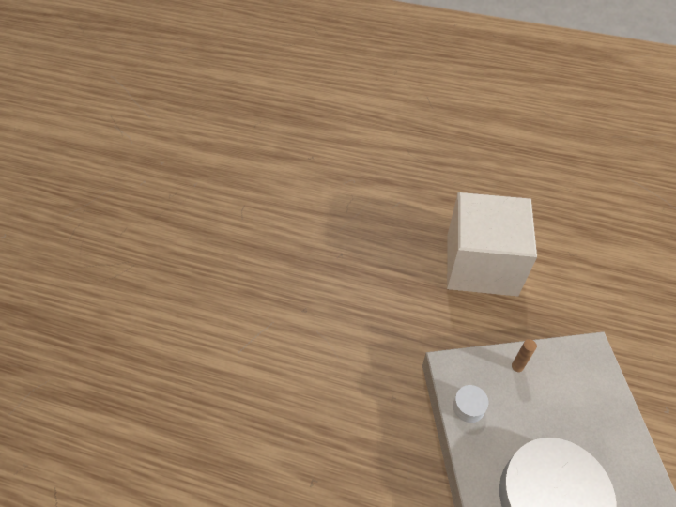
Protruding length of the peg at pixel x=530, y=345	20 mm
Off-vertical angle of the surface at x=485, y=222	90 degrees
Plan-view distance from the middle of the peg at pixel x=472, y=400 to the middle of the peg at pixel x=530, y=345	30 mm
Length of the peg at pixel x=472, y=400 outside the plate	7 mm
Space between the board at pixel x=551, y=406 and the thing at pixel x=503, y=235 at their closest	31 mm
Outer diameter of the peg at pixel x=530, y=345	5 mm
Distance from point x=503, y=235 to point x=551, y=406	78 mm
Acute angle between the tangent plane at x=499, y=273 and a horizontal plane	90 degrees
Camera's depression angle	54 degrees
